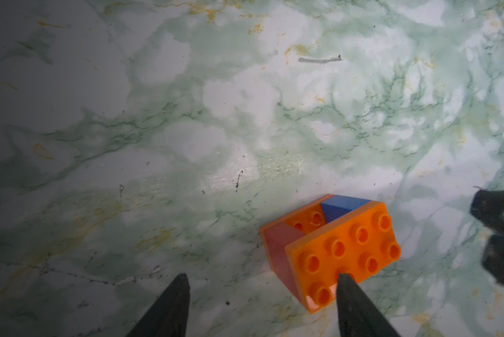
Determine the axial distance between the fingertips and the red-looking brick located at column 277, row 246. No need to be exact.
46 mm along the approach axis.
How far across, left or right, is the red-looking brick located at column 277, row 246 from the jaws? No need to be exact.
Something like 12 mm right.
